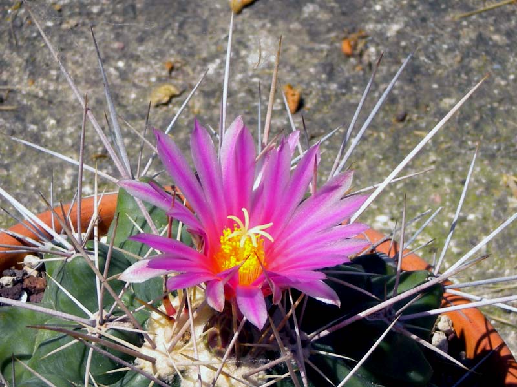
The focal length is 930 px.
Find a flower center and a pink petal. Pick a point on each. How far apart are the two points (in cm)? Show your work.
Flower center: at (243, 249), depth ~ 25.4 cm
Pink petal: at (208, 171), depth ~ 24.3 cm
Gap across the image ~ 2.3 cm
Depth gap = 25.4 - 24.3 = 1.1 cm
Total distance = sqrt(gap across the image**2 + depth gap**2) = sqrt(2.3**2 + 1.1**2) = 2.5 cm
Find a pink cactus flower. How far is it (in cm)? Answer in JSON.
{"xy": [249, 221], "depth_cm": 25.5}
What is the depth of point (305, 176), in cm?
24.2
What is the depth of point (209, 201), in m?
0.247
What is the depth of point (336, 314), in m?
0.271
